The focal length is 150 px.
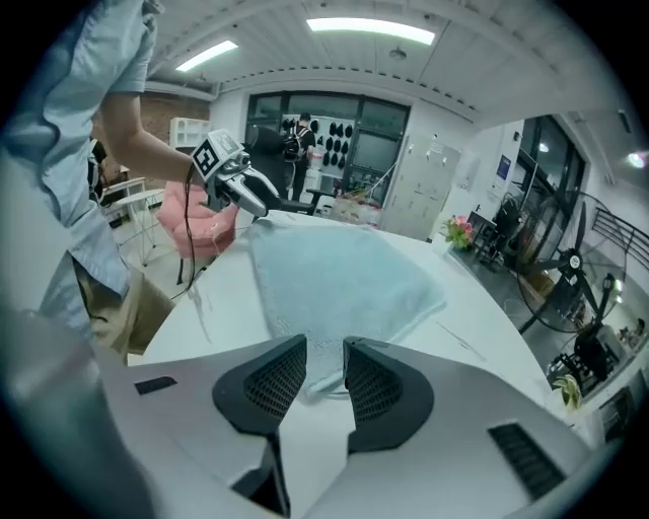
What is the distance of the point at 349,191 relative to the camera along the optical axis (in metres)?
3.074

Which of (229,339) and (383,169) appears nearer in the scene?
(229,339)

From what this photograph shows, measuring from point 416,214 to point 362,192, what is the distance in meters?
1.189

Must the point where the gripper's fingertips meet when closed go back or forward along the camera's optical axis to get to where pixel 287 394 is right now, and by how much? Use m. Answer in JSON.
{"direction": "back", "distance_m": 0.026}

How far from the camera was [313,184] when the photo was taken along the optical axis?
8.677 feet

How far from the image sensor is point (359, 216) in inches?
106.27

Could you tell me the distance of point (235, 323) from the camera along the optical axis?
153 mm

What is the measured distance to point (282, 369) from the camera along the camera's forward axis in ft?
0.255

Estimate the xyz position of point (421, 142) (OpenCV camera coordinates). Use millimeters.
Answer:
(1463, -1841, 1757)

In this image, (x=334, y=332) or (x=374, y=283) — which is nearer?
(x=334, y=332)

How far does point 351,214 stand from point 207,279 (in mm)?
2798

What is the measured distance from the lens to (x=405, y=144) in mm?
2012

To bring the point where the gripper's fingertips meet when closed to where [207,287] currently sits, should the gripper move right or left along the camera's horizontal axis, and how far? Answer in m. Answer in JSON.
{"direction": "left", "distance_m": 0.157}

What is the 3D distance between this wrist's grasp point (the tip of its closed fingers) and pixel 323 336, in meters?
0.070

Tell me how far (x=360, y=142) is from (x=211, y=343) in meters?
3.590

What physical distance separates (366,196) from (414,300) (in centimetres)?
312.5

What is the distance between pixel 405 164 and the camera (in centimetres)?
201.0

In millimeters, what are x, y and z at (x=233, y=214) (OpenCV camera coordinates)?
(-687, -362, 1020)

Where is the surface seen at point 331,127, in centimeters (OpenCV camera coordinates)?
(11.2, -277.1, 252.9)

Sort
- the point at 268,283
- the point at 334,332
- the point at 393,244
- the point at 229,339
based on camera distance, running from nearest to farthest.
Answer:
the point at 229,339 < the point at 334,332 < the point at 268,283 < the point at 393,244

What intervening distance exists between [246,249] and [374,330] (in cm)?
25.7

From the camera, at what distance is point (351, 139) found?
2.565m

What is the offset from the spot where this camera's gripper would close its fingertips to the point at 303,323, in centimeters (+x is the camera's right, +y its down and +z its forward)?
(-1.9, 2.1, 7.0)

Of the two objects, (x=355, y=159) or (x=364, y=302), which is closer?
(x=364, y=302)

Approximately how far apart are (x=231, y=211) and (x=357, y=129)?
2980 millimetres

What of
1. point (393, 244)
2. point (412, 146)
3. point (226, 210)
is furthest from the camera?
point (412, 146)

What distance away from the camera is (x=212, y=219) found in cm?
113.8
